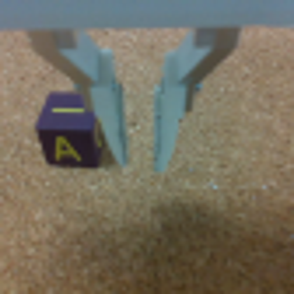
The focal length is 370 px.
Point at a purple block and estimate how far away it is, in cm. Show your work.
Position in the image: (68, 134)
Opposite edges: (68, 92), (68, 166)
Size in pixels = 166 - 92 = 74 px
Actual size: about 4.8 cm
Distance = focal length * actual size / size in pixels = 370 * 4.8 / 74 = 24.0 cm
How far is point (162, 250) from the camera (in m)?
0.208
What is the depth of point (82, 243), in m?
0.210
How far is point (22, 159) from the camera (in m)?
0.253
